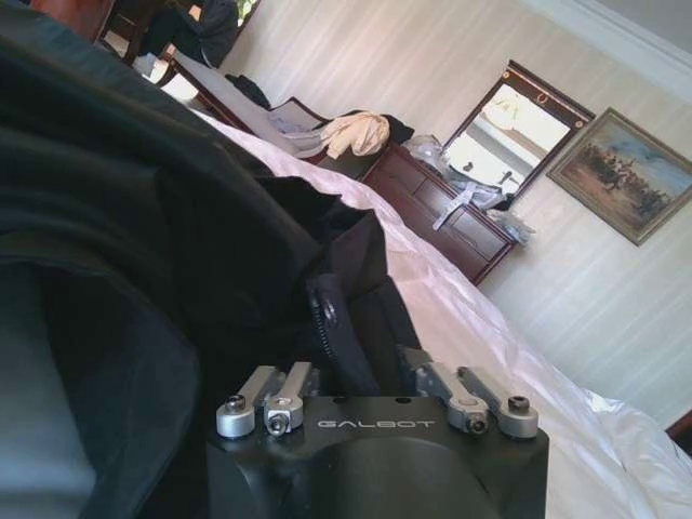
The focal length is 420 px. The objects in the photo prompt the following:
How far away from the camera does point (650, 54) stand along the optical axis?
293.6 cm

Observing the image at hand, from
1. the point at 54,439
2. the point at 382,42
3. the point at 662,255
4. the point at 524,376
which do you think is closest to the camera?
the point at 54,439

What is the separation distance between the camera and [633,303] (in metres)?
2.990

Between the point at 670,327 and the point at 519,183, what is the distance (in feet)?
4.720

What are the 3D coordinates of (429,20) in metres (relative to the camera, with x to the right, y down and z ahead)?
(0.747, -2.034, 3.514)

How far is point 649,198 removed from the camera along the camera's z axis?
2935 mm

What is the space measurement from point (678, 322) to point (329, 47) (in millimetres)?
3552

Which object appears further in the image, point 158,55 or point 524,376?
point 158,55

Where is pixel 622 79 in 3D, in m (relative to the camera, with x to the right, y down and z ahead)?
(2.020, -1.315, 2.999)

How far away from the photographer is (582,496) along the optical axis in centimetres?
49.7

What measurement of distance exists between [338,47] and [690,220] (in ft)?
10.120

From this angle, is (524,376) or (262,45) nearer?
(524,376)

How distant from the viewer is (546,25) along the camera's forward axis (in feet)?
10.441

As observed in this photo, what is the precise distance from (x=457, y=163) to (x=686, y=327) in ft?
6.336

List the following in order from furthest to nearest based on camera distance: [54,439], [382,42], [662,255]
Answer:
[382,42] > [662,255] > [54,439]

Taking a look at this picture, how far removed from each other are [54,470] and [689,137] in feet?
12.419

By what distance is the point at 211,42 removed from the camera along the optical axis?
11.362 feet

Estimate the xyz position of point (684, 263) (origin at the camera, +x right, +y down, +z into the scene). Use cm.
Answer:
(236.4, 0.5, 287.2)

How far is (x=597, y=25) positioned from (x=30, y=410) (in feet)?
12.925

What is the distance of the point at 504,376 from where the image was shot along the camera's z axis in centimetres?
78.7

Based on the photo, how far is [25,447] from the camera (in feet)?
0.568

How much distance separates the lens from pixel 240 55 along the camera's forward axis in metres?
4.220

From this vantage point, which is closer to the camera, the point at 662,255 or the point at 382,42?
the point at 662,255
